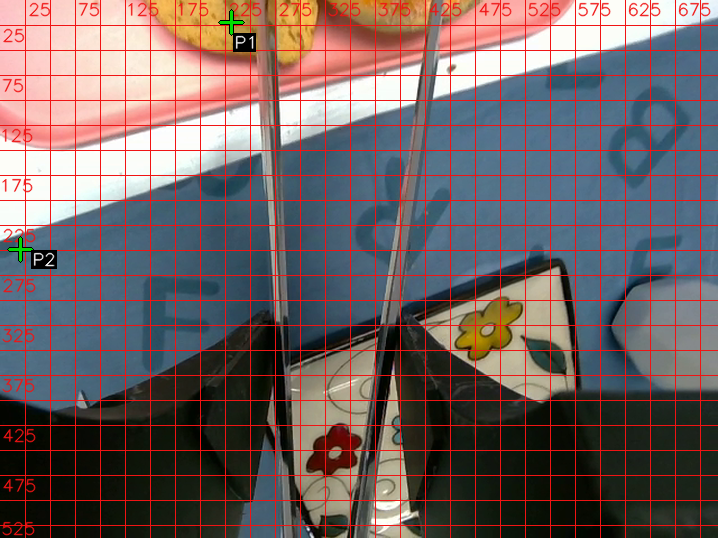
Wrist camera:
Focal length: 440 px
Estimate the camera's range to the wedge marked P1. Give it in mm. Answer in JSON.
{"result_mm": 183}
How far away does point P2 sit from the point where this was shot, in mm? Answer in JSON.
{"result_mm": 210}
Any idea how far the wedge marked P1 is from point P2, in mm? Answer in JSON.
{"result_mm": 146}
